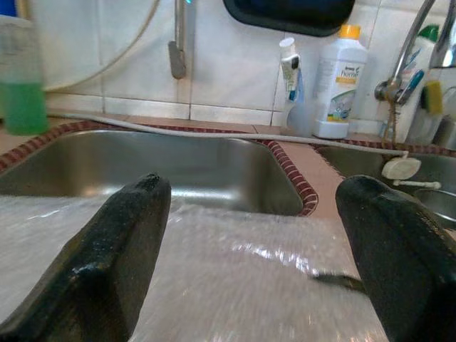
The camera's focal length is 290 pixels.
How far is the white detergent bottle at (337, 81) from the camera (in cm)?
59.4
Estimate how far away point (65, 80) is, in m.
0.61
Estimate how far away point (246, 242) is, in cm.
24.1
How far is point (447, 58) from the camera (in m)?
0.46
